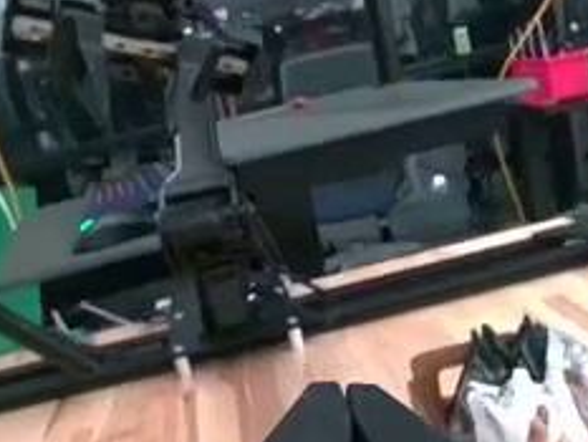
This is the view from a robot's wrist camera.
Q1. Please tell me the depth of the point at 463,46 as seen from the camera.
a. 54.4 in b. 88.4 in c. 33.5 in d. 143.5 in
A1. d

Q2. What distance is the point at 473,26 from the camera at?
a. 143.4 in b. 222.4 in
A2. a

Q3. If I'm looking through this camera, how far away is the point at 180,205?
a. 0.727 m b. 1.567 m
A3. a

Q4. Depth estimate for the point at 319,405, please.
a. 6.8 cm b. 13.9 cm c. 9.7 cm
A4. c

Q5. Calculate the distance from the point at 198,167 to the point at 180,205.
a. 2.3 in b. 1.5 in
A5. b

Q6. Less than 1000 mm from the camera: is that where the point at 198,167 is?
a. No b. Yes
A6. b

